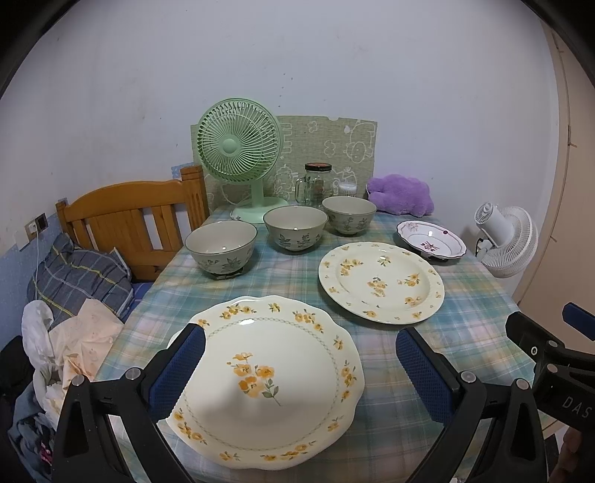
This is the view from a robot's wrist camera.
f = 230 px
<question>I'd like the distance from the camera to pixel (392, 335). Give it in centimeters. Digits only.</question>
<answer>27.7</answer>
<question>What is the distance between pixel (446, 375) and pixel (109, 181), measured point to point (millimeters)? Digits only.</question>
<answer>1095</answer>
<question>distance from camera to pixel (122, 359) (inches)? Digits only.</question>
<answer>8.6</answer>
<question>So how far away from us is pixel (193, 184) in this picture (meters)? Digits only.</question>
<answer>0.659</answer>
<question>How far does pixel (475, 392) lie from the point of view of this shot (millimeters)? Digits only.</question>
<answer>51</answer>
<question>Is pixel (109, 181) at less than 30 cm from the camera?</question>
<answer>No.</answer>
